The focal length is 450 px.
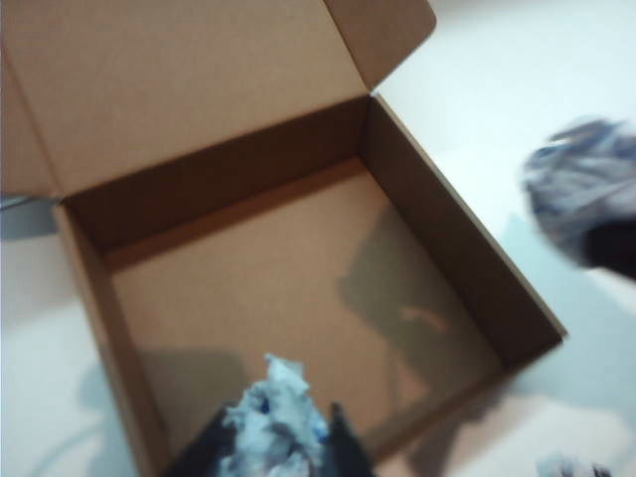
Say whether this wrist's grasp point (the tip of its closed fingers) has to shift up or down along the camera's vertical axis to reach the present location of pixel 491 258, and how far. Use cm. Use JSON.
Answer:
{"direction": "up", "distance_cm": 2.7}

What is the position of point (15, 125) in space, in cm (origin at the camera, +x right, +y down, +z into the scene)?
(-16.7, -6.1, 24.2)

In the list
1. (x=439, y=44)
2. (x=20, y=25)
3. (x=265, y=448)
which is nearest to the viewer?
(x=265, y=448)

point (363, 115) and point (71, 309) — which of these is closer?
point (71, 309)

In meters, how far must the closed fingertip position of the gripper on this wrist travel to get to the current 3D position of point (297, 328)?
0.190

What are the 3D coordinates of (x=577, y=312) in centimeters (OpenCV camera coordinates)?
(17.0, 4.9, 30.7)

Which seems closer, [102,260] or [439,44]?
[102,260]

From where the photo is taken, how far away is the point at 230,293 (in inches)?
11.42

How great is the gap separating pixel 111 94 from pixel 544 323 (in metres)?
0.276

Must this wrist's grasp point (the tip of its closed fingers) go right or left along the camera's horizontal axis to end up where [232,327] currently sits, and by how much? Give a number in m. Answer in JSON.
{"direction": "left", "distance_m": 0.049}

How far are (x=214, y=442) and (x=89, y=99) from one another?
24.7 cm

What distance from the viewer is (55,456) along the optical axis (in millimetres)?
237

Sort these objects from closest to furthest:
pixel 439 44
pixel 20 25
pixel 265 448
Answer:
pixel 265 448
pixel 20 25
pixel 439 44

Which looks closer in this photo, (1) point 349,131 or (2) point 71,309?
(2) point 71,309

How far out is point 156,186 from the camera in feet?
0.899

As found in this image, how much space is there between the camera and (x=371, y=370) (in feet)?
0.904

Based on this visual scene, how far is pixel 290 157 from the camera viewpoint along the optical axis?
1.044ft

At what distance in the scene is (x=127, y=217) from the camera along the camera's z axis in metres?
0.281

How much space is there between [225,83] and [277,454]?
0.820 ft

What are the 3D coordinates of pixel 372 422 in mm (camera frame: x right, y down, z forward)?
(26, 106, 261)

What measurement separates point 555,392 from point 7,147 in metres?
0.340

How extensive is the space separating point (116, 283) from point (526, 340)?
0.250m

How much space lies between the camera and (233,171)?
298mm

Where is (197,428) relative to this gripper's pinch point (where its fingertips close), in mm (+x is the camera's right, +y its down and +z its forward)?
(-62, 67, 156)

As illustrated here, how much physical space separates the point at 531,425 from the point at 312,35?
0.941 ft

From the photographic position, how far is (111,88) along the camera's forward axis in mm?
269

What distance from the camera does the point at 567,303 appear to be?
310 mm
